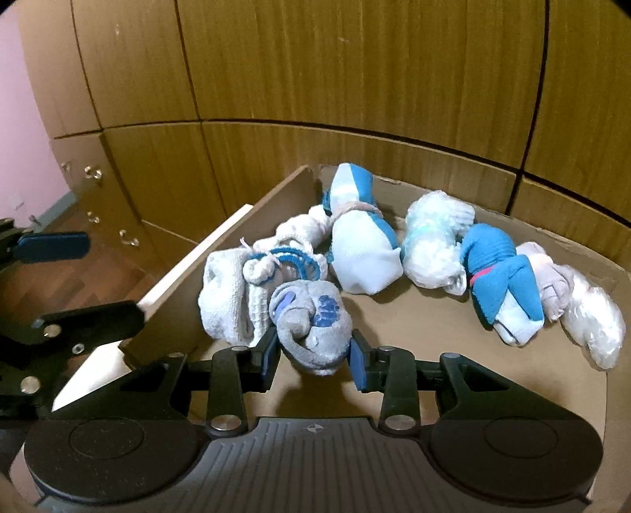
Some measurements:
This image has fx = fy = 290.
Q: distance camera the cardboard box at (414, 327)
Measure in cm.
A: 18.6 cm
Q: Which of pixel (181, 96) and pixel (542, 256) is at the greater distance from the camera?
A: Pixel (181, 96)
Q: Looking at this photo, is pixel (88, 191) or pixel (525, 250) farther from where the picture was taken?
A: Pixel (88, 191)
